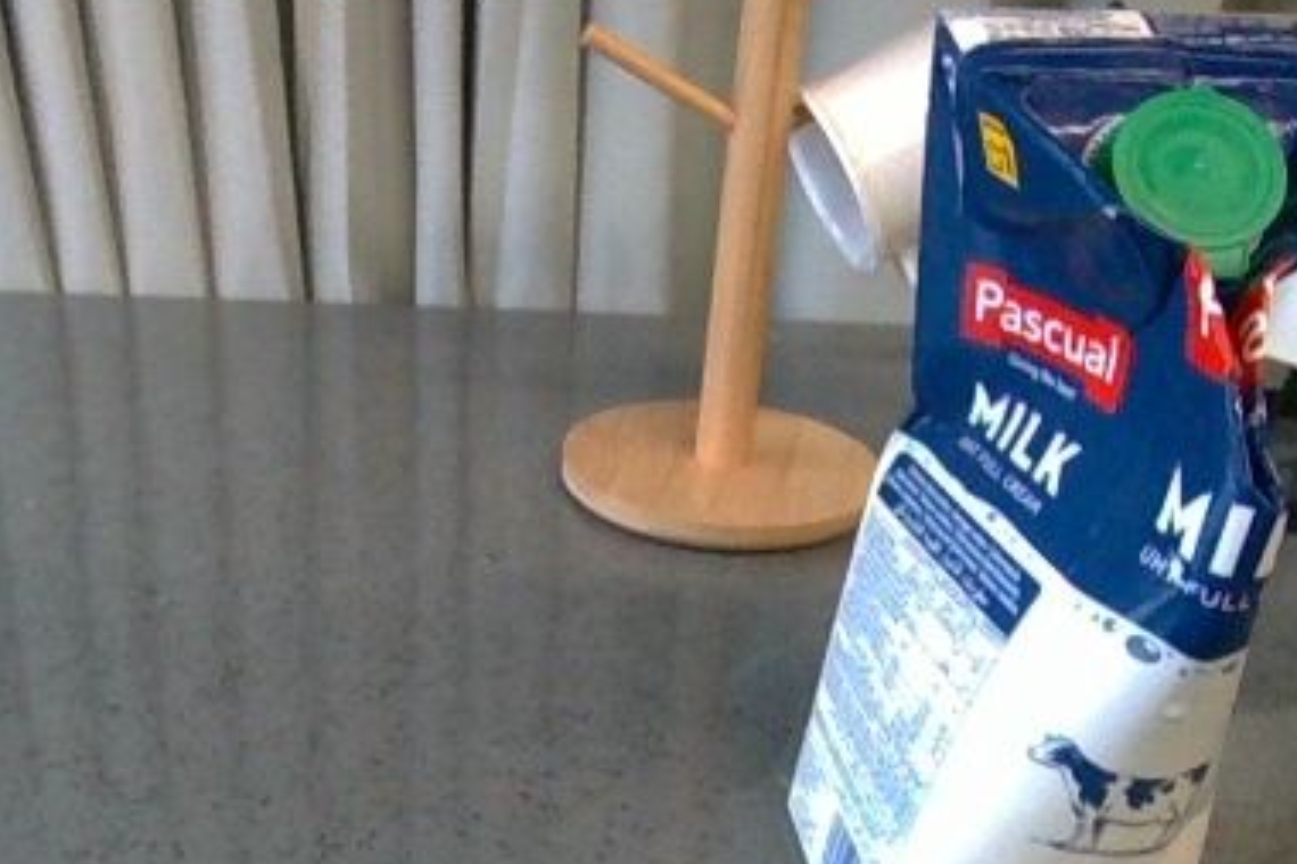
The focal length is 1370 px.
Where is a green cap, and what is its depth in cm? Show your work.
Pixel: (1192, 162)
Opposite edges: (1130, 114), (1272, 221)
Span in pixels = √((1272 − 1130)² + (221 − 114)²) = 178 px
Actual span ≈ 2.9 cm
Depth = focal length × actual span ÷ span in pixels = 1370 × 2.9 ÷ 178 = 22.3 cm
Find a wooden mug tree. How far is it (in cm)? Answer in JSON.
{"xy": [715, 469], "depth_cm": 53.3}
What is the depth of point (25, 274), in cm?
75.6
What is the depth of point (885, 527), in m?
0.307
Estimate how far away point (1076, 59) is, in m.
0.239
